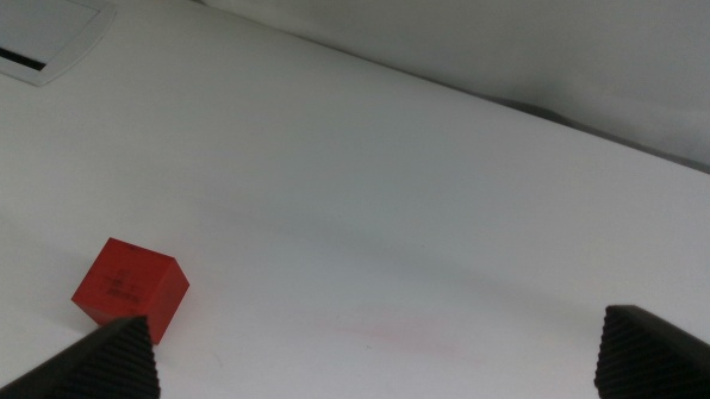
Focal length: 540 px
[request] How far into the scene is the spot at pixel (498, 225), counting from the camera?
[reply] 18.5 in.
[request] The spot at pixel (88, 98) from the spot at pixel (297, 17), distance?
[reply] Somewhere around 8.6 in.
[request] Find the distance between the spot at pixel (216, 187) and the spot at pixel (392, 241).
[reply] Estimated: 6.4 in.
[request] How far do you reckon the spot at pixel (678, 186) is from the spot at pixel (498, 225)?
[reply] Just about 7.1 in.
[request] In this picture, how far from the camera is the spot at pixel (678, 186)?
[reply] About 19.8 in from the camera.
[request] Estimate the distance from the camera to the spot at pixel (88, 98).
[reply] It's 20.3 in away.
